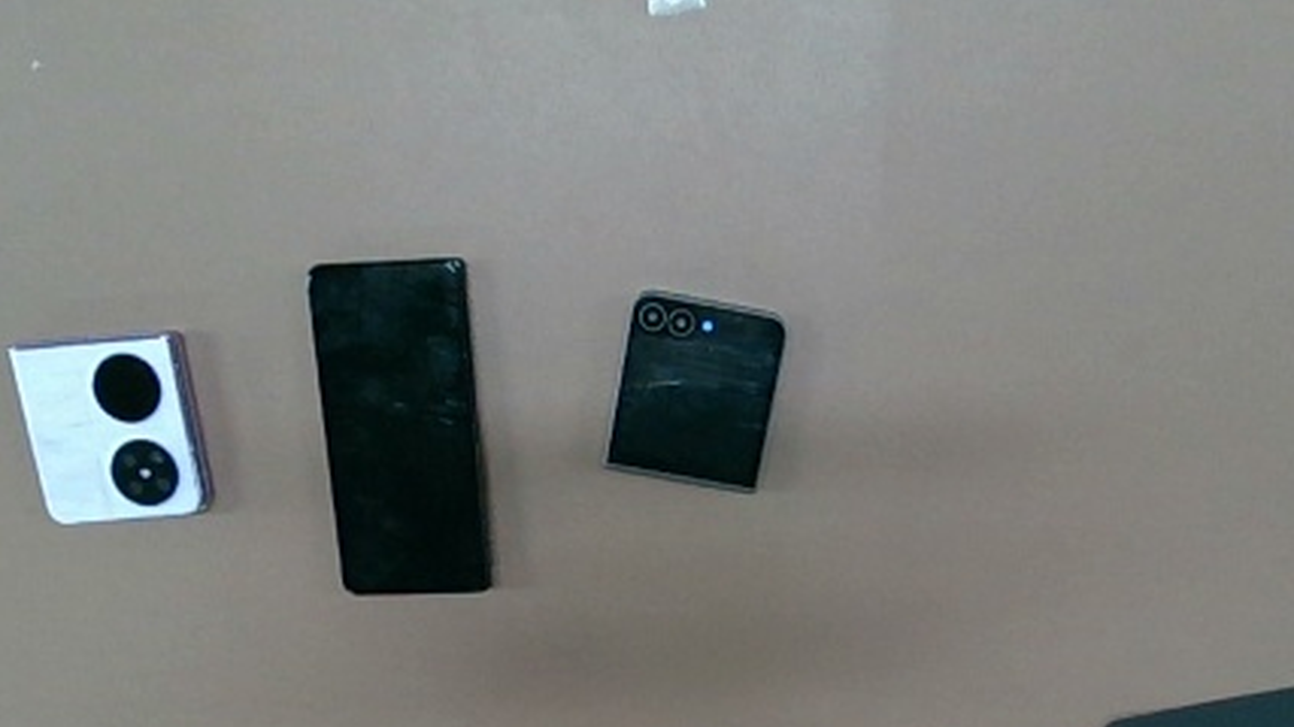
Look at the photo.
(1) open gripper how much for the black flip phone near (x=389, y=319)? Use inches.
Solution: 2.8 inches
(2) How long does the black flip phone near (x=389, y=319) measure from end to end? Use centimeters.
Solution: 15.4 centimeters
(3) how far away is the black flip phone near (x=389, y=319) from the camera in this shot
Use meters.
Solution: 0.531 meters
